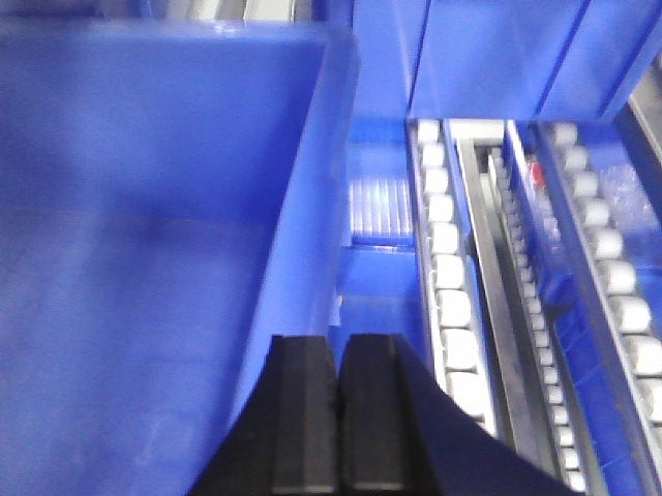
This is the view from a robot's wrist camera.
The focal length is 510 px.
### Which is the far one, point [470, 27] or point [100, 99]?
I think point [470, 27].

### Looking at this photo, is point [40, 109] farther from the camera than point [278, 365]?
Yes.

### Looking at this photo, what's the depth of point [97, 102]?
The camera is 0.330 metres from point [97, 102].

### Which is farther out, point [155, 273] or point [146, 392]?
Point [155, 273], it's more distant.

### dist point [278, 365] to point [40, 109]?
Looks like 0.320 metres.

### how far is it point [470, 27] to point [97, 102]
It's about 0.332 metres.

